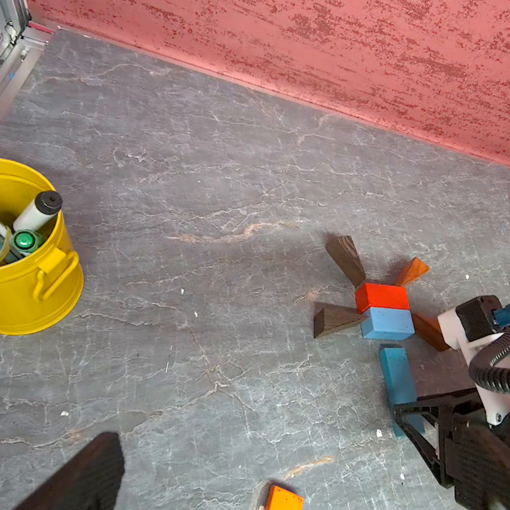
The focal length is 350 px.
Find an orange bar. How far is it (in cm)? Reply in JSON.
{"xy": [386, 296], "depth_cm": 43.5}
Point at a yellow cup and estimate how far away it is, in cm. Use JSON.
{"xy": [19, 296], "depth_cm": 26.0}
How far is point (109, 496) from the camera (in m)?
0.090
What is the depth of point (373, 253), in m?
0.502
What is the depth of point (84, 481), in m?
0.079
